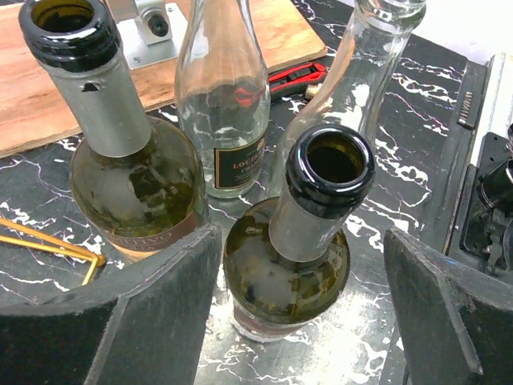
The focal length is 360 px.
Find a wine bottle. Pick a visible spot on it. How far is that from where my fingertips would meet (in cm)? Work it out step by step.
Where the fingertips would meet: at (300, 232), depth: about 14.9 cm
Wine bottle: at (221, 78), depth: about 25.8 cm
Ahead = object depth - fingertip depth = 25.8 - 14.9 = 10.9 cm
Right of the fingertips: about -5.9 cm
Down from the fingertips: about -9.8 cm
Straight-line distance = sqrt(ahead^2 + right^2 + down^2) = sqrt(10.9^2 + (-5.9)^2 + (-9.8)^2) = 15.8 cm
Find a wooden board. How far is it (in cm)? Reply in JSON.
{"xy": [25, 120], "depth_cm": 39.5}
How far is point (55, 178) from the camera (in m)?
0.384
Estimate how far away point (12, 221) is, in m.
0.357
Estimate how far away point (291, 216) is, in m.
0.129
